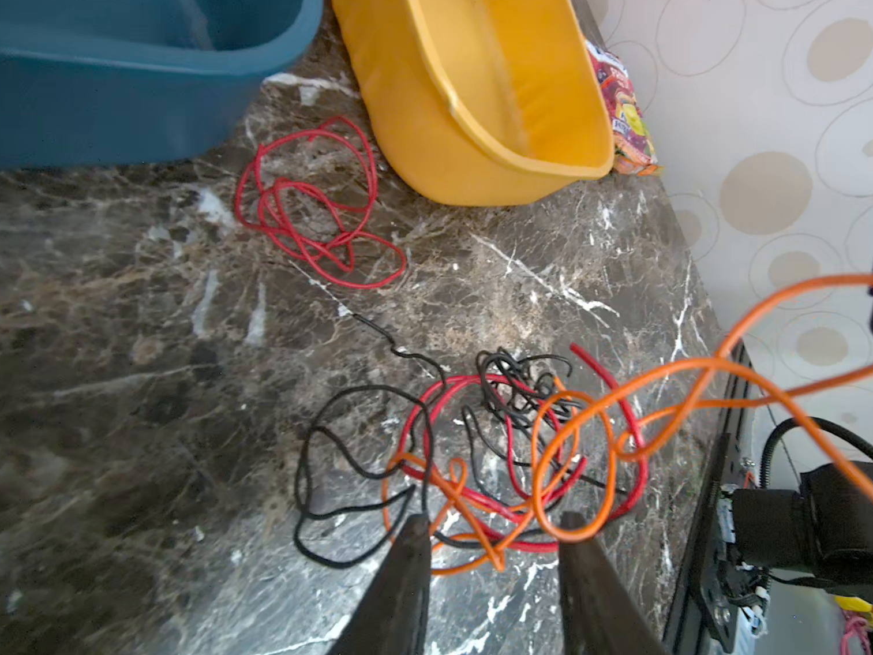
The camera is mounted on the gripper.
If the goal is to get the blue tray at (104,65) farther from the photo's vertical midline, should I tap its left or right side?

Right.

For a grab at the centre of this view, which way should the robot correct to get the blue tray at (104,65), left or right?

Left.

